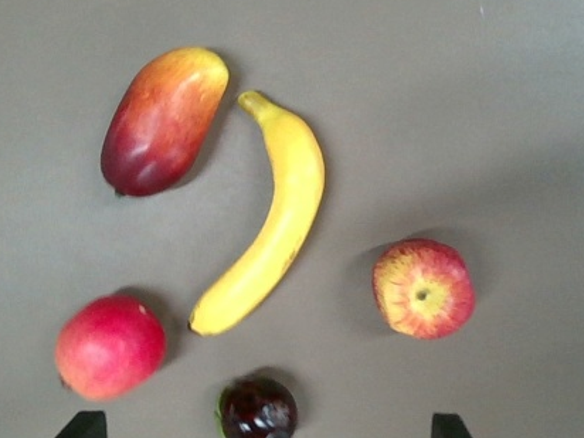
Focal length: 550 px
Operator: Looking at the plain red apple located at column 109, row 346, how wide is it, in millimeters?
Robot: Something like 81 millimeters.
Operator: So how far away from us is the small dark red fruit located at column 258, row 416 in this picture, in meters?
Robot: Somewhere near 0.410 meters.
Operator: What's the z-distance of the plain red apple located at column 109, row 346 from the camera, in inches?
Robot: Around 15.7 inches.
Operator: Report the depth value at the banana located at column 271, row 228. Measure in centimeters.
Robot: That's 40.1 centimeters.
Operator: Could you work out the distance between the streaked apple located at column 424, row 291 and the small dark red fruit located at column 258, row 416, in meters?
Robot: About 0.155 meters.
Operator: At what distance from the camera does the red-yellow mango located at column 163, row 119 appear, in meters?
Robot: It's roughly 0.377 meters from the lens.
